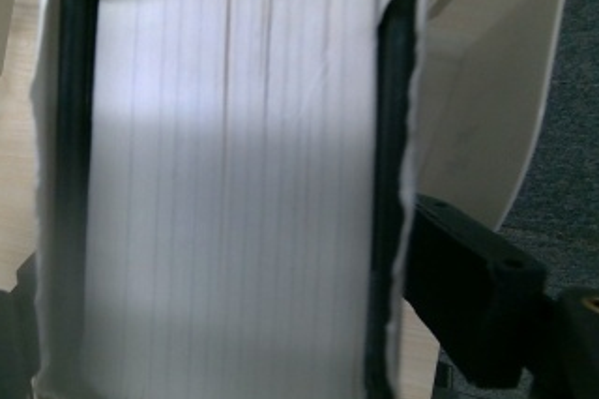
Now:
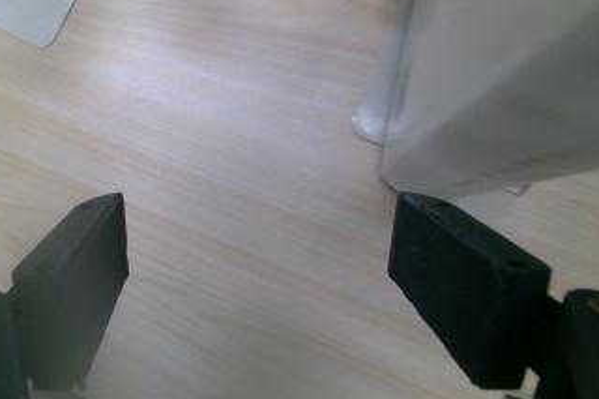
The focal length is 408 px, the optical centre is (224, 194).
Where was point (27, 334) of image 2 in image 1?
on the gripper
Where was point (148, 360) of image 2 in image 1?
out of view
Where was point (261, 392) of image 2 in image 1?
out of view
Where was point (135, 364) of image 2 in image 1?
out of view
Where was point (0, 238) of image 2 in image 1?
out of view
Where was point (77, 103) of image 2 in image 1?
out of view
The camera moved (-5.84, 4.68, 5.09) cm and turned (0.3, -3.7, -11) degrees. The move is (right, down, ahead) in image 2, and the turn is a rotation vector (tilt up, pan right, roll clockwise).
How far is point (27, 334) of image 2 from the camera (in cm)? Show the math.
In image 1: it moves with the camera, so can't triangulate
Estimated depth ≈ 6.8 cm
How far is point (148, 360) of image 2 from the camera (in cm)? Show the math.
In image 1: out of view, so can't triangulate
Estimated depth ≈ 21.8 cm
